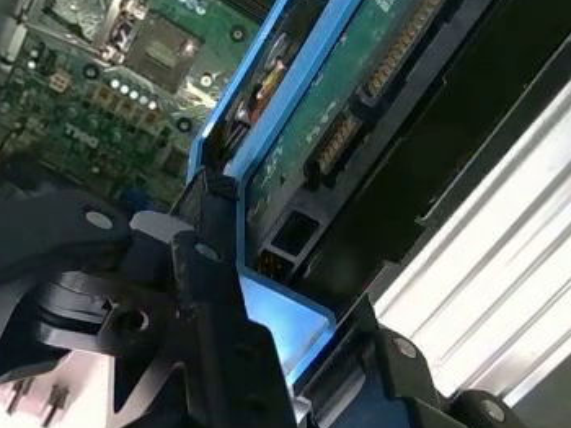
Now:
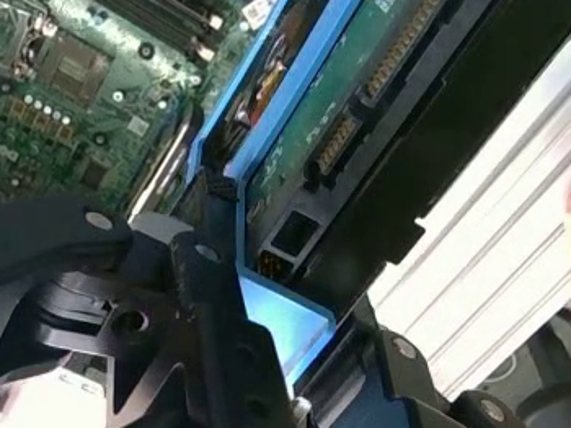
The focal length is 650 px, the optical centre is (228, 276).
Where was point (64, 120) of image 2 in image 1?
[150, 105]
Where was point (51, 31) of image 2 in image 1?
[142, 14]
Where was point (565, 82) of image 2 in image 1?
out of view
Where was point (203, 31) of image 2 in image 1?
hidden
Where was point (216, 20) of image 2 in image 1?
hidden
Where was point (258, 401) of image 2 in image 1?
on the gripper
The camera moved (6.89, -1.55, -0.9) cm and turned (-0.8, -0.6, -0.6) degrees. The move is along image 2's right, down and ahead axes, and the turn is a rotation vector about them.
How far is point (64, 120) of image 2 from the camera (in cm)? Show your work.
Same point in image 1: (150, 105)
Lens distortion: small
Corrected for the turn = (150, 105) rotated by (0.8, 0.6, 0.6) degrees = (158, 95)
Parallax in x = 158 − 64 = 94 px
Pixels from centre = 158 − 228 = -70 px
Depth = (focal length × move right − pixels from centre × move ahead) / parallax = (650 × 6.89 − (-70) × (-0.9)) / 94 = (4478.5 − 63) / 94 = 4415.5 / 94 = 47.0 cm
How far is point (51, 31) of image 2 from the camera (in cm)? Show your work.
Same point in image 1: (142, 14)
Lens distortion: small
Corrected for the turn = (142, 14) rotated by (0.8, 0.6, 0.6) degrees = (151, 3)
Parallax in x = 151 − 51 = 100 px
Pixels from centre = 151 − 228 = -77 px
Depth = (focal length × move right − pixels from centre × move ahead) / parallax = (650 × 6.89 − (-77) × (-0.9)) / 100 = (4478.5 − 69.3) / 100 = 4409.2 / 100 = 44.1 cm
